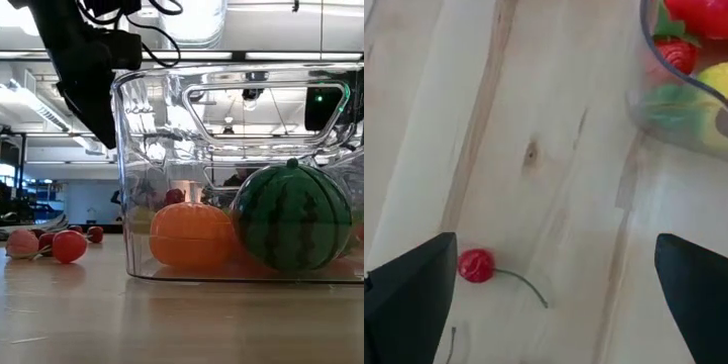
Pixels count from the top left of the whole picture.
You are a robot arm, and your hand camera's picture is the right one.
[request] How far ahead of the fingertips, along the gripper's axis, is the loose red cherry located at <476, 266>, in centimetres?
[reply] 9.2 cm
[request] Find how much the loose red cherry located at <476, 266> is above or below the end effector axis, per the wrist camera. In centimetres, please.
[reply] down by 6.6 cm
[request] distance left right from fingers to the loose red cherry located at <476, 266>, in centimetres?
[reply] left by 4.0 cm
